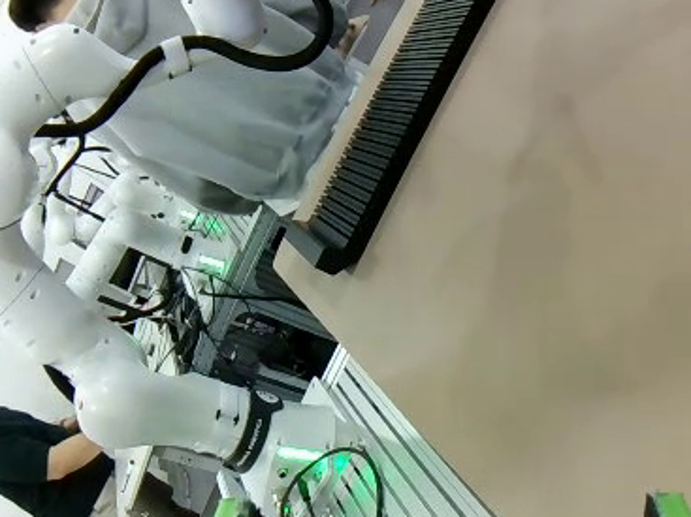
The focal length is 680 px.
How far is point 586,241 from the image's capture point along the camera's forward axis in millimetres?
490

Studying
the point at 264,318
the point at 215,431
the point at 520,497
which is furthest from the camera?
the point at 264,318

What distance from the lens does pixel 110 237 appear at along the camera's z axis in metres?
1.882

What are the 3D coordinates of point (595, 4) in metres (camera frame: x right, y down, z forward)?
(0.238, -0.255, 0.604)

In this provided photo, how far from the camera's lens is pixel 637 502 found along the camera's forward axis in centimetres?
35.1

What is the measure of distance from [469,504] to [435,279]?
0.853ft

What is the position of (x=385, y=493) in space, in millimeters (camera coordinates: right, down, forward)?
(48, 308, 852)

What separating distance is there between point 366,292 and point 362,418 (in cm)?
27.9

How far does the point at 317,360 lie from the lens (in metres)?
2.527

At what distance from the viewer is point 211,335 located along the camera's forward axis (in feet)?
6.584

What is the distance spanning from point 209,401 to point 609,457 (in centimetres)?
67.8

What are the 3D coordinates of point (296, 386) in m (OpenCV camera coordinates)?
(-0.173, 0.439, 2.314)

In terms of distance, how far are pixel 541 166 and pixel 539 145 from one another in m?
0.025

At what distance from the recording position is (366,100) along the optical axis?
3.430 feet

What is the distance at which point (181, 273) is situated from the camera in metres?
2.230

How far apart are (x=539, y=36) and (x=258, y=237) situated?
1.464m

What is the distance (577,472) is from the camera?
0.404 meters

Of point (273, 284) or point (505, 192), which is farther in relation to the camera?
point (273, 284)

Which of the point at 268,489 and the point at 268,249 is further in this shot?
the point at 268,249

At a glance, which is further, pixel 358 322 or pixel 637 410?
pixel 358 322

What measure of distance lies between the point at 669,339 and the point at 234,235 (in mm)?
1866

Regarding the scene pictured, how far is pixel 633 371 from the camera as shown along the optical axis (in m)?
0.398

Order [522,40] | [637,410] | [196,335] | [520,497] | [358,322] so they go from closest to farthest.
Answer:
[637,410]
[520,497]
[522,40]
[358,322]
[196,335]
